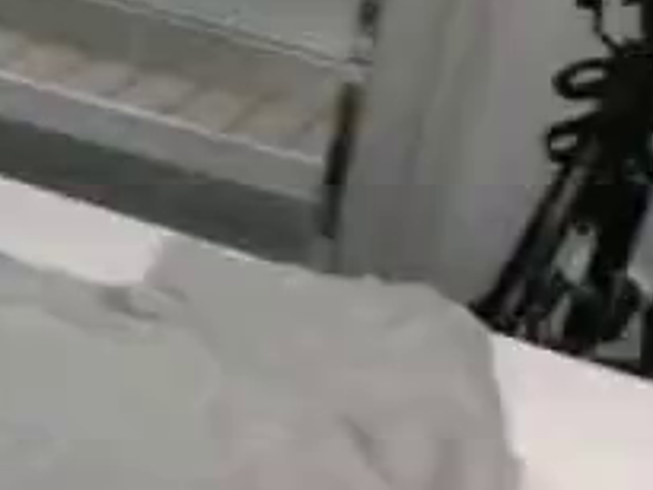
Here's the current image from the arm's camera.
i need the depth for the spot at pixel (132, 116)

98.4 cm

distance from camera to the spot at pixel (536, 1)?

137.7 cm

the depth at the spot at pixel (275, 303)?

54.7 cm

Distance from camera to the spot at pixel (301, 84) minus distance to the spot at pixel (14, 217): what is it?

62.9 cm

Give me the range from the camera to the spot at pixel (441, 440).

45.0 cm

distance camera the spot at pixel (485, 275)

148.1 cm

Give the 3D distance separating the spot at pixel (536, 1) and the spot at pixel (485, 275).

37.7 cm

